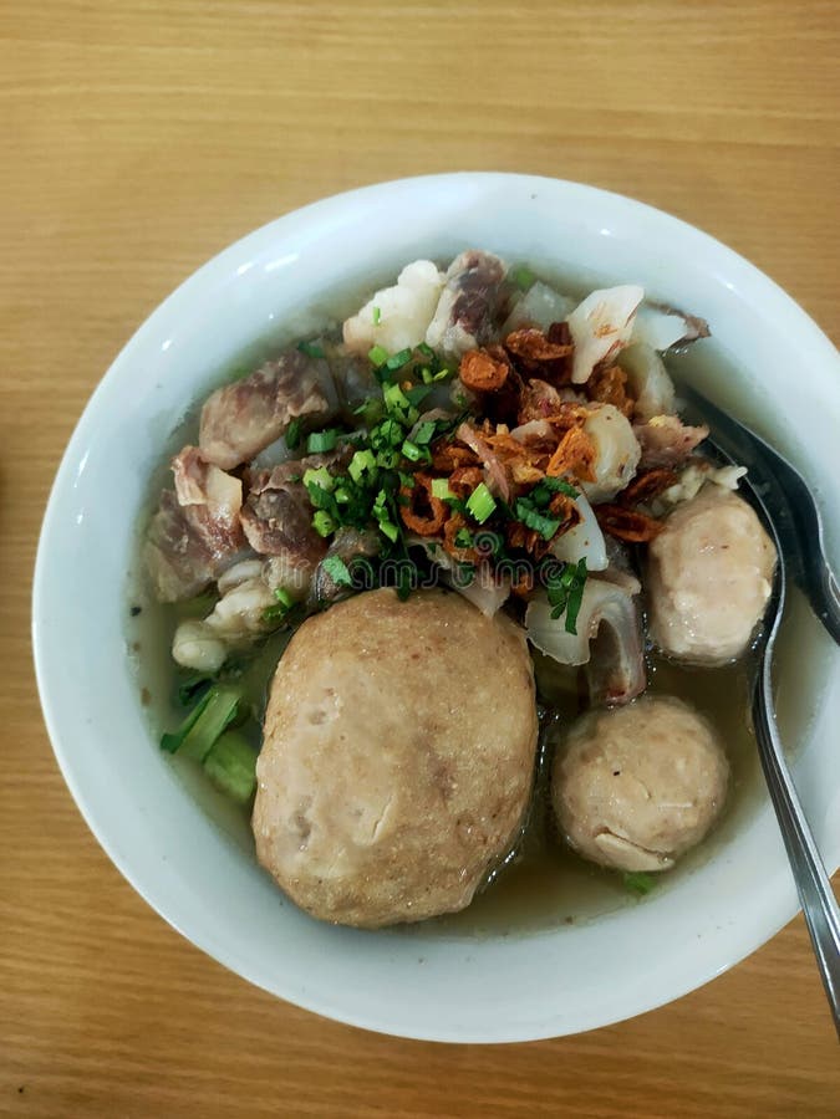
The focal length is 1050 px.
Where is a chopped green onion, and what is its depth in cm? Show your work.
Location: (204, 722)
Endpoints: (176, 752), (237, 688)
Size in the image = √((237 - 176)² + (752 - 688)²) = 88 px
Real size ≈ 1.8 cm
Depth = focal length · real size / size in the image = 1050 · 1.8 / 88 = 21.5 cm
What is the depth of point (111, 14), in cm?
25.3
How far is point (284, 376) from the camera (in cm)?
21.4
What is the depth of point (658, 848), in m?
0.198
